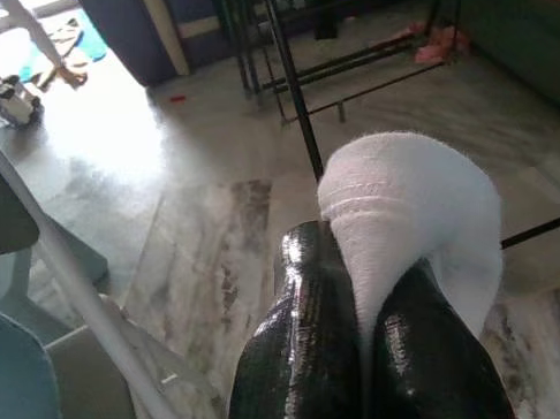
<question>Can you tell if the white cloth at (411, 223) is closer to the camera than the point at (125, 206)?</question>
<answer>yes</answer>
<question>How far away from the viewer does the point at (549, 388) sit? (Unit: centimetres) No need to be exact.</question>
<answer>73 cm</answer>
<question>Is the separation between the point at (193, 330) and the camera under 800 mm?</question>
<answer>no</answer>
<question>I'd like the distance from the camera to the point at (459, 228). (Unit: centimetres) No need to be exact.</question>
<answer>9 cm</answer>
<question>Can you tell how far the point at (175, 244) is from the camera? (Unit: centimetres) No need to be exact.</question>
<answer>112 cm</answer>
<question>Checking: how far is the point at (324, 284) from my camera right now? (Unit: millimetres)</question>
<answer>64 mm</answer>
